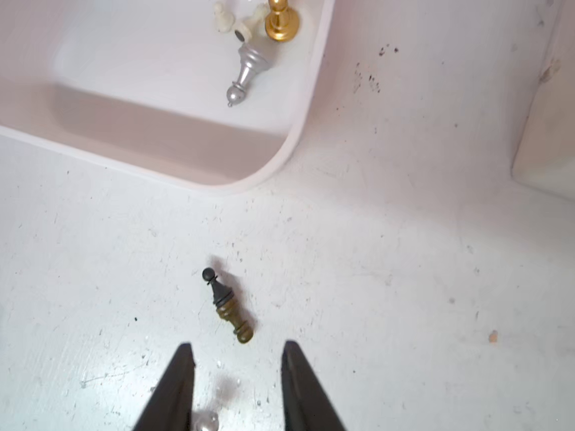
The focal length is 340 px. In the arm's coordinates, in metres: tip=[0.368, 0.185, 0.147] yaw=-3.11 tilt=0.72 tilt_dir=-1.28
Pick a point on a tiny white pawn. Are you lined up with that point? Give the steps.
Tiny white pawn: at (224, 16)
Going straight down, the gripper lands at: (285, 296)
Offset right in the picture ≈ -0.044 m
Offset up in the picture ≈ 0.196 m
Picture right, in the arm's axes = (cos(yaw), sin(yaw)) = (cos(-3.11), sin(-3.11)) = (-1.000, -0.032)
Picture up, in the arm's axes = (-sin(yaw), cos(yaw)) = (0.032, -1.000)
Move = offset right × picture right + offset up × picture up = -0.044 × (-1.000, -0.032) + 0.196 × (0.032, -1.000) = (0.050, -0.195) m
Goal = tip + move = (0.368, 0.185) + (0.050, -0.195) = (0.418, -0.010) m
Distance to move = √(0.050² + (-0.195)²) = 0.201 m
Lined up (within 0.02 m)? 0.201 ≥ 0.02, so no
